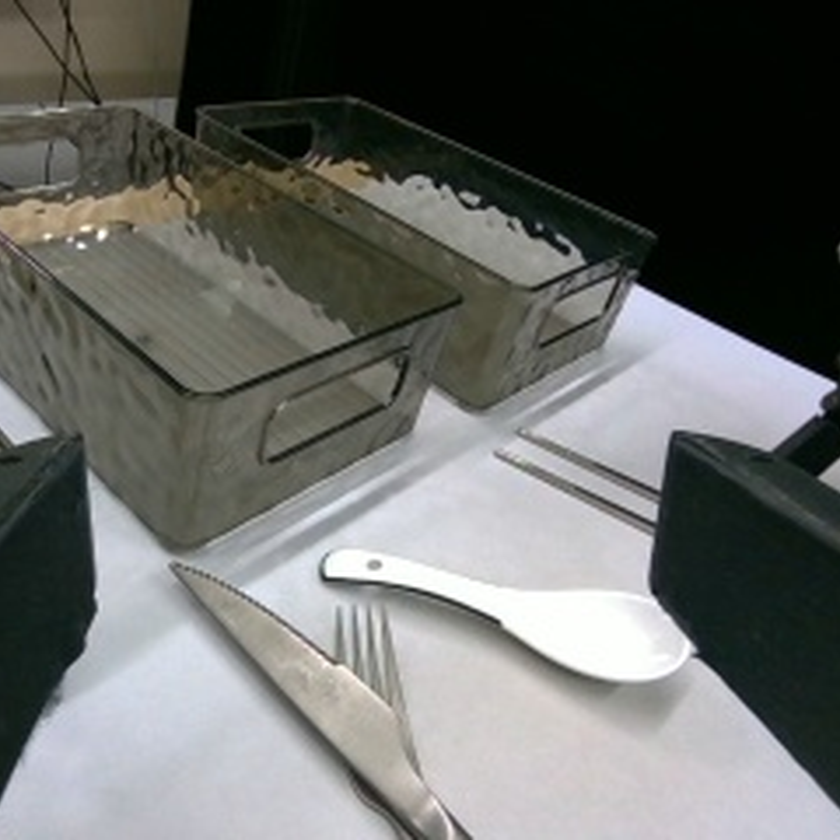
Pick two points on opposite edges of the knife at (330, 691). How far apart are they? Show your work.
True size ~ 2.0 cm
Opposite edges: (306, 714), (352, 672)
Apparent size = sqrt((352 - 306)**2 + (714 - 672)**2) = 62 px
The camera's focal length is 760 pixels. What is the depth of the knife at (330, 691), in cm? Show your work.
Distance from the camera = focal length * true size / apparent size = 760 * 2.0 / 62 = 24.5 cm
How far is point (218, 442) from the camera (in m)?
0.261
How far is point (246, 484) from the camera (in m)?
0.290
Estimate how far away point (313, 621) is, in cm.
27.7
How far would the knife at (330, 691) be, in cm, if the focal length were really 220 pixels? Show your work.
Distance from the camera = focal length * true size / apparent size = 220 * 2.0 / 62 = 7.1 cm
